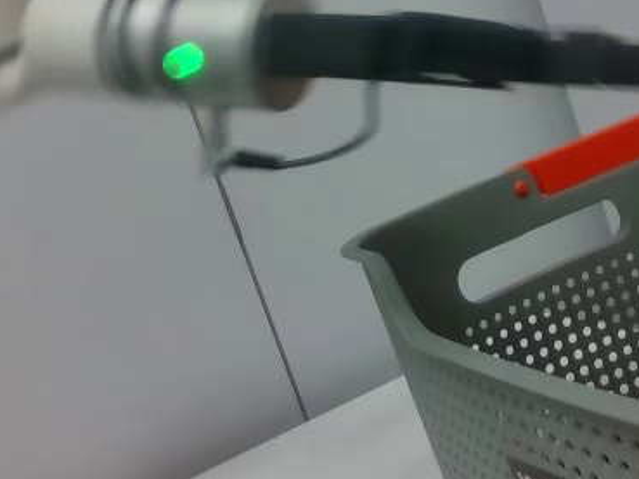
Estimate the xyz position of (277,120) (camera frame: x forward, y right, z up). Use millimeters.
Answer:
(913, -36, 105)

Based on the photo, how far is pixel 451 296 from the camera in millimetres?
593

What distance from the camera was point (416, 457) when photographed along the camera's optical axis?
0.759 metres

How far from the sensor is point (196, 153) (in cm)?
89.5

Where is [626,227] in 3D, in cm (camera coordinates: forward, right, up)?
(62.5, 18.3, 0.7)

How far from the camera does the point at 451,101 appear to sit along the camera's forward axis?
958 millimetres

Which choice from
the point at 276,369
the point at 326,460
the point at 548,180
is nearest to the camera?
the point at 548,180

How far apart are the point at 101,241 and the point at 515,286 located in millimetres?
402

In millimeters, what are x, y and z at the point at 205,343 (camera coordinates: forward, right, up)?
(916, -99, -90)

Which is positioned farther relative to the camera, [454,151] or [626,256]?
[454,151]

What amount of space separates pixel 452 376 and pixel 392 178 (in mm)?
502

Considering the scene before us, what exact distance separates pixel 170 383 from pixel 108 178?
0.184 metres

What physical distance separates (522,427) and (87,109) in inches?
21.90

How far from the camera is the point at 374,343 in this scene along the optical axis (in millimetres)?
962

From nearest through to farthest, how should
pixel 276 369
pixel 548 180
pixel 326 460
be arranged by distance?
pixel 548 180, pixel 326 460, pixel 276 369

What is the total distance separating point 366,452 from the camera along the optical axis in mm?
798

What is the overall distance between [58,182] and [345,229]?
9.96 inches

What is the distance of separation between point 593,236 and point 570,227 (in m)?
0.025

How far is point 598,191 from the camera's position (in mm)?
616

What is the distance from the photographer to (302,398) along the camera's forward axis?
94.9 centimetres

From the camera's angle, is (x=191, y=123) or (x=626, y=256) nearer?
(x=626, y=256)

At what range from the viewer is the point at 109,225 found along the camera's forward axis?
2.888 feet

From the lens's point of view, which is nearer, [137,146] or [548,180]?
[548,180]
